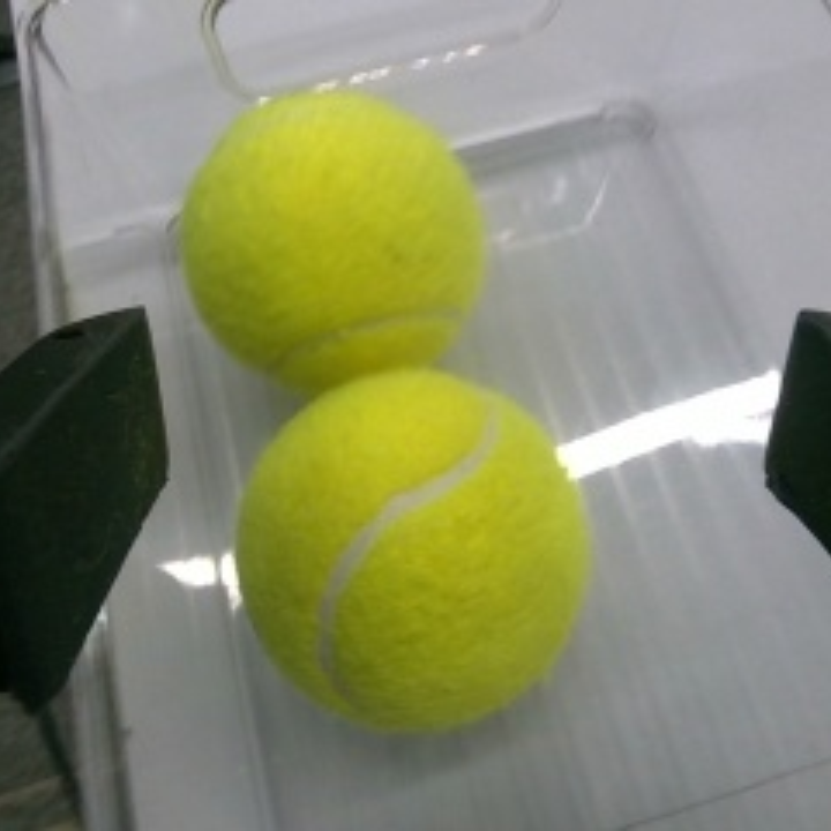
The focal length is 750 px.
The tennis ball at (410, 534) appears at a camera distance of 5.0 in.
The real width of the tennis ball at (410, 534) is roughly 2.6 in.
